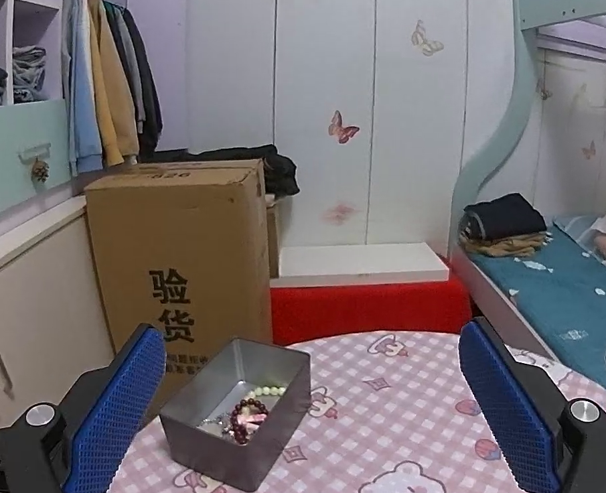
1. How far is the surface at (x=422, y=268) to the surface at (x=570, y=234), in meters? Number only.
0.813
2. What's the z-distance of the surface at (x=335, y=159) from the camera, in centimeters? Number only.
165.9
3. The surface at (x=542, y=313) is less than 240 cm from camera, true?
Yes.
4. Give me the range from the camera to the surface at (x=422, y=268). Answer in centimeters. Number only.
151.7
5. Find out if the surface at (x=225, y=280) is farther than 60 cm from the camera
Yes.
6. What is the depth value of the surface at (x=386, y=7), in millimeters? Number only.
1435
